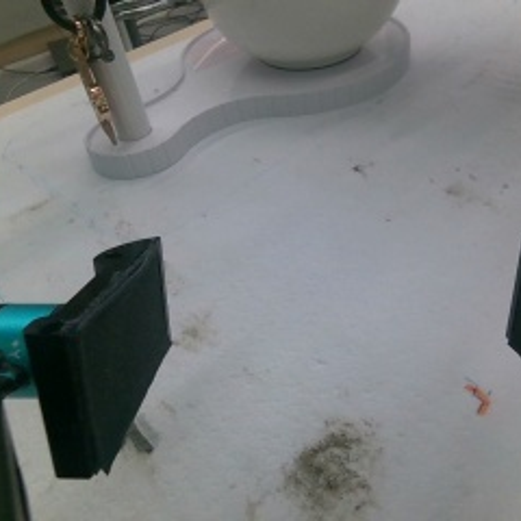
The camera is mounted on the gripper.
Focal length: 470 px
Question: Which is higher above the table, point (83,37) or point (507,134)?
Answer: Point (83,37)

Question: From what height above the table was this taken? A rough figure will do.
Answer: ~6 in

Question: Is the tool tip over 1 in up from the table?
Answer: Yes

